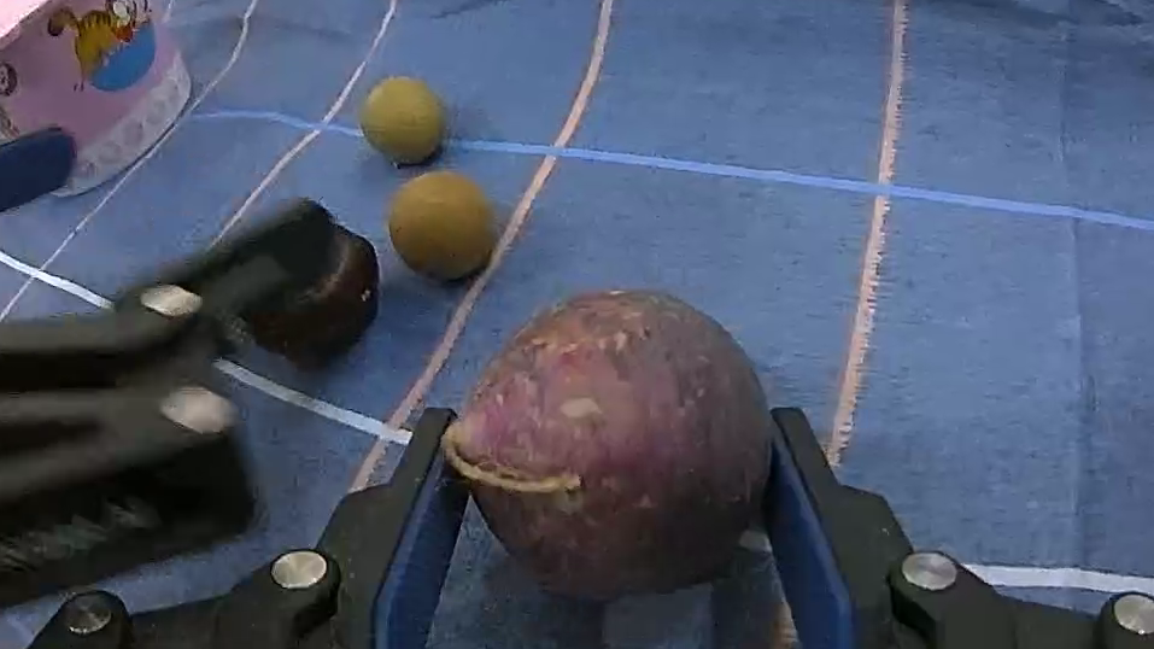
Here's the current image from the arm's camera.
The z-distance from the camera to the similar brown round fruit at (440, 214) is 17.1 cm.
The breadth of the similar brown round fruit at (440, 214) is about 2.5 cm.
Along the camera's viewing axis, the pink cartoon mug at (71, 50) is 22.1 cm out.
